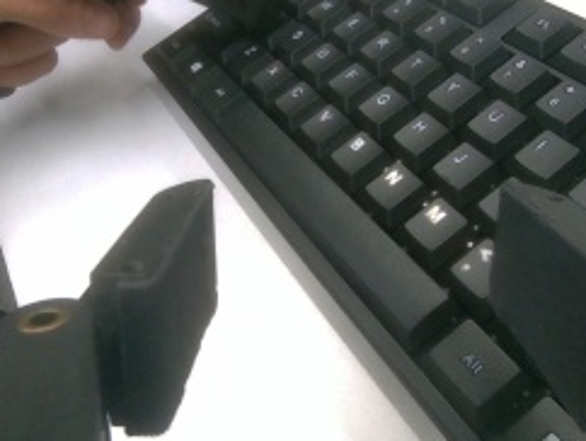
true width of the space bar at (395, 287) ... 0.7 in
